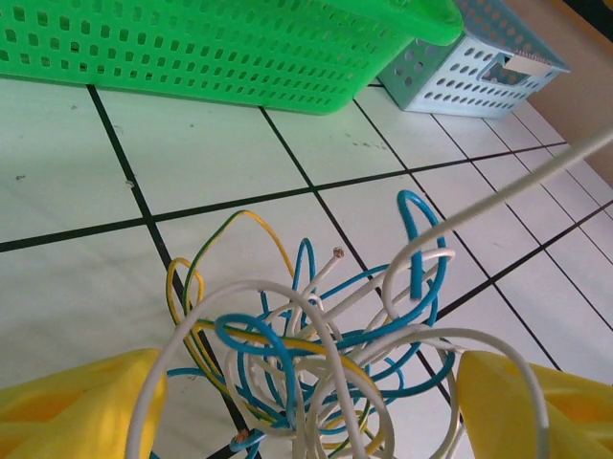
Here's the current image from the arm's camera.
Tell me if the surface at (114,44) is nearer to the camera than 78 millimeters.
No
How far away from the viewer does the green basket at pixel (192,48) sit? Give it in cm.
18.4 centimeters
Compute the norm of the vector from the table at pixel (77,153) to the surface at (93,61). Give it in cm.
4.4 centimeters
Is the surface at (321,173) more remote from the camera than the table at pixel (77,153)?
Yes
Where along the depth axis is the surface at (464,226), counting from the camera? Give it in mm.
284 millimeters
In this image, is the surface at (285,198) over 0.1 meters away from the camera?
Yes
